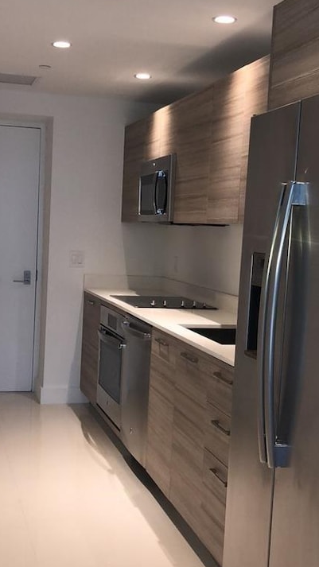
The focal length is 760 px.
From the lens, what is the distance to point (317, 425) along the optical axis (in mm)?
1959

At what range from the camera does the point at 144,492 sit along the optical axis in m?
3.94

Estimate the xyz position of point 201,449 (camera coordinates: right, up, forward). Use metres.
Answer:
(0.17, -0.67, 3.09)

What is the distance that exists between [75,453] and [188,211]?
62.2 inches

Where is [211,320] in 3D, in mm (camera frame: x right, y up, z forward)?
(275, -200, 4072)

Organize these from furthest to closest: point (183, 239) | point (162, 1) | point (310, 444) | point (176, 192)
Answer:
point (183, 239), point (176, 192), point (162, 1), point (310, 444)

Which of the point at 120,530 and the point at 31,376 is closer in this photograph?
the point at 120,530

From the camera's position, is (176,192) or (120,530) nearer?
(120,530)

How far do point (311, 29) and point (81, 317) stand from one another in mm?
3649

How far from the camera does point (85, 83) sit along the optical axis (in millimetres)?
5028

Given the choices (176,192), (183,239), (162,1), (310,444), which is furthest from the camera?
(183,239)

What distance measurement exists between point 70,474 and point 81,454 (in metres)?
0.36

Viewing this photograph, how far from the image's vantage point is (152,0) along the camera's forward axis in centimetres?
312

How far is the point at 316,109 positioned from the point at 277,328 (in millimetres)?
612

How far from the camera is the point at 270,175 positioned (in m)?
2.32

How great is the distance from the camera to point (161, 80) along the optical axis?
4835 millimetres

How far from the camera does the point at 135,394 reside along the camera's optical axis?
13.5 feet

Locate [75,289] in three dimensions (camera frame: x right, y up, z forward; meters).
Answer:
(-0.63, -0.05, 5.68)

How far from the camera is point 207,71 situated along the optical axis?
4.48 meters

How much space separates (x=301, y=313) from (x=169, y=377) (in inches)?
62.7

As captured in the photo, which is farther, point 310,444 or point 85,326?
point 85,326

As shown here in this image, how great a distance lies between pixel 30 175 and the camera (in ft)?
19.1

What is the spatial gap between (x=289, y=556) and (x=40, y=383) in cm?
384
